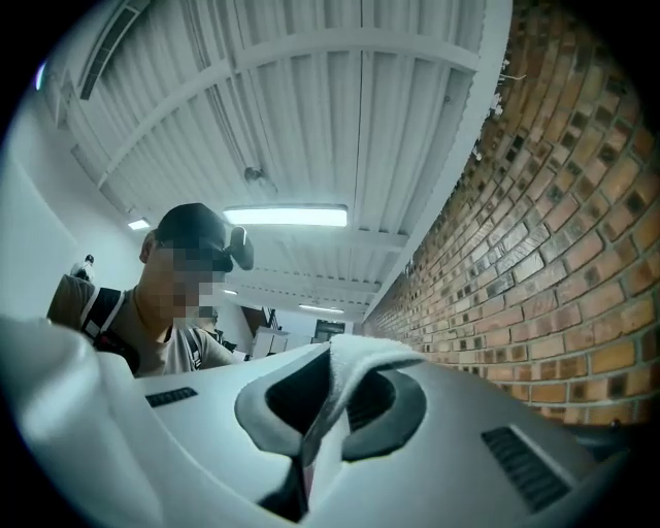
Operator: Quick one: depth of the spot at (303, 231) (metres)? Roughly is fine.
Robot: 1.87 m
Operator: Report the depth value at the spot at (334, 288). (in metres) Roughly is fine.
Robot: 3.26 m
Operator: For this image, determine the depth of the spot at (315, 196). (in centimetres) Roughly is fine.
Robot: 151 cm
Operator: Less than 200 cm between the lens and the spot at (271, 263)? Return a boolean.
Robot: False
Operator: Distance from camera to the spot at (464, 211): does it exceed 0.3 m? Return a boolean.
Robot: True
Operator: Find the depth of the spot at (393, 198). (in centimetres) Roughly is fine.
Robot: 138 cm
